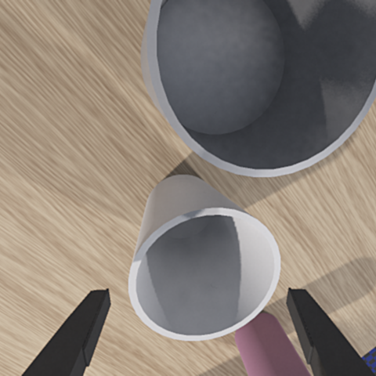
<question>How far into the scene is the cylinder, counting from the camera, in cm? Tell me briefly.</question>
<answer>About 22.1 cm.</answer>
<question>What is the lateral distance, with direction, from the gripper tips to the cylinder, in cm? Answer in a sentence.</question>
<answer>My estimate is 4.9 cm right.</answer>
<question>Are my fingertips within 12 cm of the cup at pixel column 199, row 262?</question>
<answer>Yes</answer>
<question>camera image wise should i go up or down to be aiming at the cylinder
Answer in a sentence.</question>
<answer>Shift down, then it points at the cylinder.</answer>
